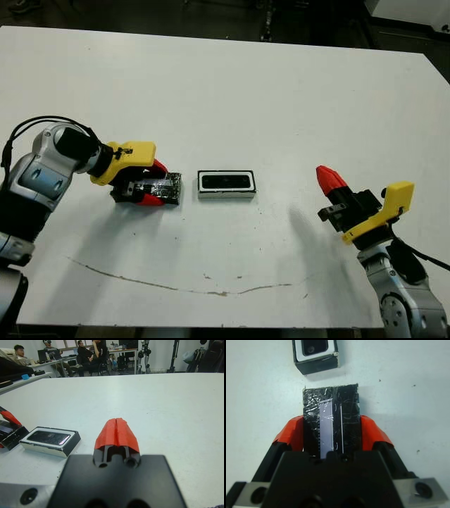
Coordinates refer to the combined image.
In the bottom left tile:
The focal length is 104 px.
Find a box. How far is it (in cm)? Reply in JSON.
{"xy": [52, 446], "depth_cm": 17.5}
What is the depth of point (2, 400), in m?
0.509
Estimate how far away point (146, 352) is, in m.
2.473
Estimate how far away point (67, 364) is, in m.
2.895
